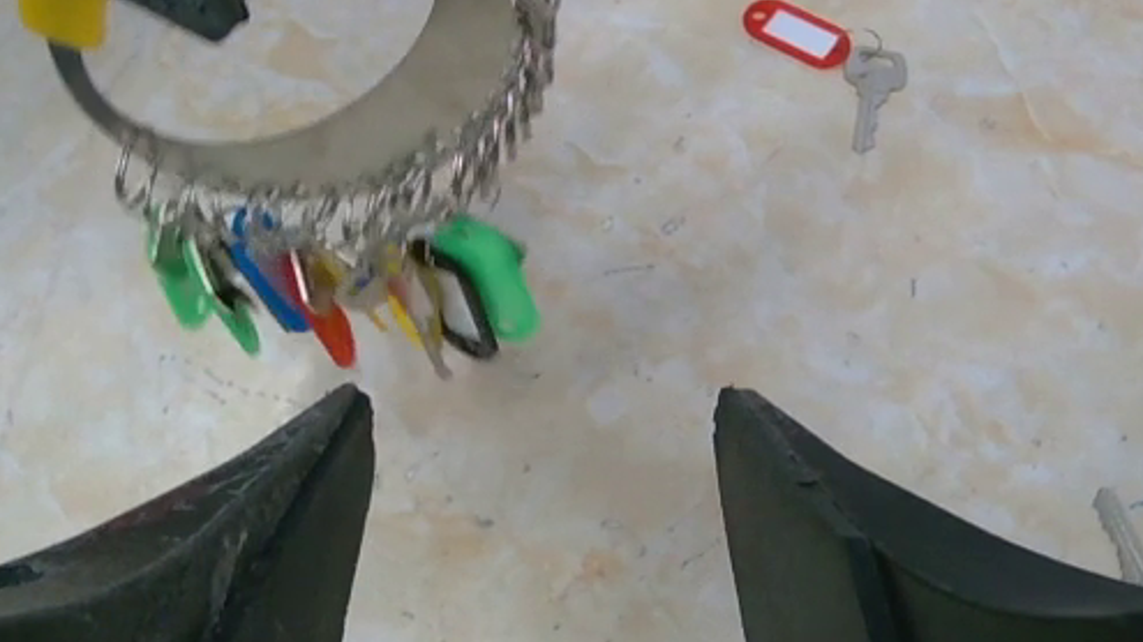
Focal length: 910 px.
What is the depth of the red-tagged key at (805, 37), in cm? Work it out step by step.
True span ≈ 4.7 cm
Opposite edges: (747, 11), (846, 56)
Span in the image = √((846 - 747)² + (56 - 11)²) = 109 px
Distance = focal length · true span / span in the image = 910 · 4.7 / 109 = 39.2 cm
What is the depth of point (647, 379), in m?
0.321
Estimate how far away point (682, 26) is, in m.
0.394
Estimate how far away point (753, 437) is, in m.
0.124
